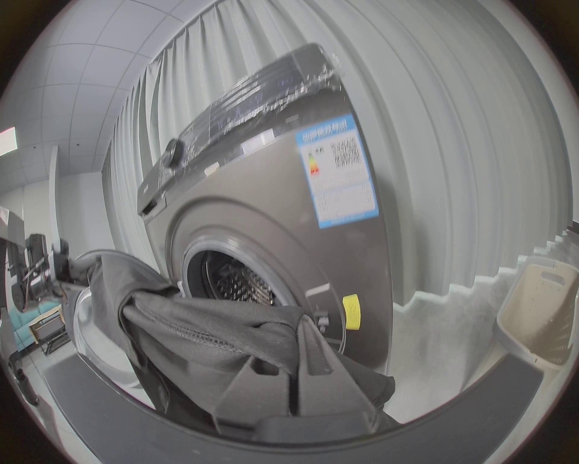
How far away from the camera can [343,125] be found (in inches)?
5.50

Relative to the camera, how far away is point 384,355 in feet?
0.591

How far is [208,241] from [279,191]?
167mm

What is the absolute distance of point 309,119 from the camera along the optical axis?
5.87 inches

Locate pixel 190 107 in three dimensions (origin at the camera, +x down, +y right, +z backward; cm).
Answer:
(-90.3, -72.4, -82.9)

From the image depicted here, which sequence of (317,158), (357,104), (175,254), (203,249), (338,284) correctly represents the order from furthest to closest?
(357,104) > (175,254) > (203,249) > (338,284) > (317,158)

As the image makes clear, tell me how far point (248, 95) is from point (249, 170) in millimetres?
103

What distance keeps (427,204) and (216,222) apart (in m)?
0.816

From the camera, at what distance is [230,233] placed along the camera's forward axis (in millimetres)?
242

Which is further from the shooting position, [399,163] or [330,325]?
[399,163]

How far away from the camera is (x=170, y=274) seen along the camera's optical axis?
0.368 metres

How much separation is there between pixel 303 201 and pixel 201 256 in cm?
29.3

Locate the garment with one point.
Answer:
(199, 333)

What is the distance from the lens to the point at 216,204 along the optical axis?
0.762 feet

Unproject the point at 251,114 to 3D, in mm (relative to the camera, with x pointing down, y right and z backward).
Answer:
(-142, -47, -161)

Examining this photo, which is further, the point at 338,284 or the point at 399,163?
the point at 399,163

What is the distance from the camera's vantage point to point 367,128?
1.829 ft

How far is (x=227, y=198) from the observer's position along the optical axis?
0.712ft
